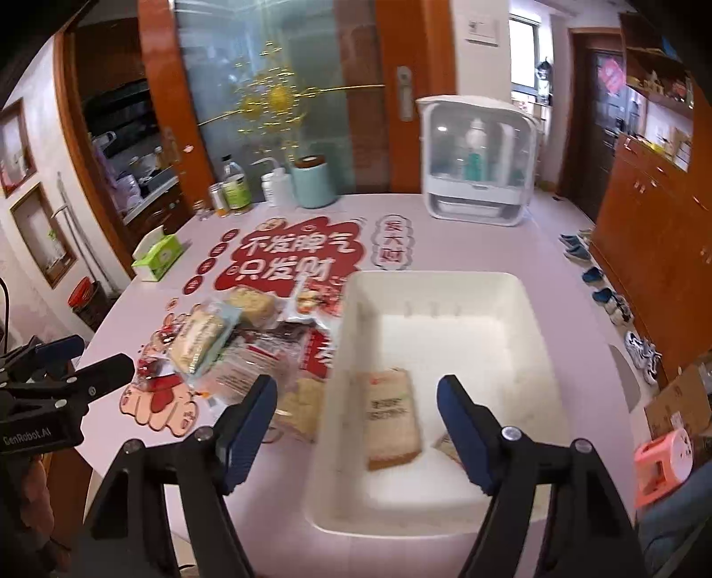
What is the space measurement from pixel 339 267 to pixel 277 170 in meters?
0.365

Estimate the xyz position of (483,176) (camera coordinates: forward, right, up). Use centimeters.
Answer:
(50.6, 28.0, 28.7)

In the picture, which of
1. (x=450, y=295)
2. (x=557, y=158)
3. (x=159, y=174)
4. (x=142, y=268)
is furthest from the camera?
(x=557, y=158)

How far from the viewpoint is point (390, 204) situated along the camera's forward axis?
68.7 centimetres

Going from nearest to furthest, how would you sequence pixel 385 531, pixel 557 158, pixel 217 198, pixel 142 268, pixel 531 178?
pixel 385 531 → pixel 531 178 → pixel 142 268 → pixel 217 198 → pixel 557 158

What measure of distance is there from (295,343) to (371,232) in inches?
12.63

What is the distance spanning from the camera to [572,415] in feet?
0.851

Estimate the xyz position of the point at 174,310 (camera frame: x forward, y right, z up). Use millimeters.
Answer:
(488, -389, -9)

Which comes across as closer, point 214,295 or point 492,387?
point 492,387

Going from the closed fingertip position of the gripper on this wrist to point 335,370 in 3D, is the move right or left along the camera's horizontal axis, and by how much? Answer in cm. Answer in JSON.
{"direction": "left", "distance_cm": 2.3}

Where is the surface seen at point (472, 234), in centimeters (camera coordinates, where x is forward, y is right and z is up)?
(55.4, 25.9, 16.0)

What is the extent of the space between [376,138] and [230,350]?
0.658 meters

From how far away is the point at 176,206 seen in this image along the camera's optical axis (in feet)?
4.823

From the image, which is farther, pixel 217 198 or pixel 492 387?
pixel 217 198

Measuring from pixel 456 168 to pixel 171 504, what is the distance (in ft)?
2.614

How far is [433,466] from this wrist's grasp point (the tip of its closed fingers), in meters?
0.209

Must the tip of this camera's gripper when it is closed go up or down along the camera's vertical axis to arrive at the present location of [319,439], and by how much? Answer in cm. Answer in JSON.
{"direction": "down", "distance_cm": 8.2}

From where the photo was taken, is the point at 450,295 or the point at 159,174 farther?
the point at 159,174

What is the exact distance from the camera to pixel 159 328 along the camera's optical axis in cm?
45.4

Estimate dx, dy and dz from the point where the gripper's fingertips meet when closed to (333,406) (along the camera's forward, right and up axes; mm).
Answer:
(135, -25, -66)

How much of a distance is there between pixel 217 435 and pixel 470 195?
0.608m

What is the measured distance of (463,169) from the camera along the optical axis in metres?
0.518

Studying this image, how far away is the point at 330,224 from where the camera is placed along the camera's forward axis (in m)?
0.640

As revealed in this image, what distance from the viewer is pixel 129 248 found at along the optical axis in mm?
1070

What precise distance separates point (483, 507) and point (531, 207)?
2.694 m

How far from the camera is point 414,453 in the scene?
0.865ft

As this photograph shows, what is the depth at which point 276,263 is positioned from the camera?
55.1cm
